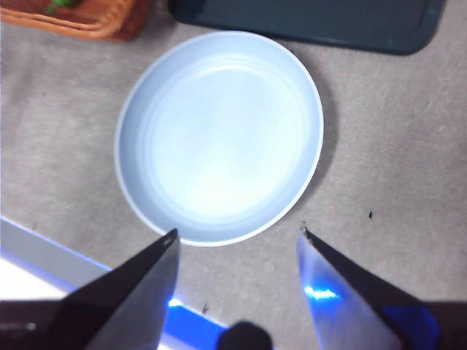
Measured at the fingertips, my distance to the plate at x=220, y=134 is 21 cm.
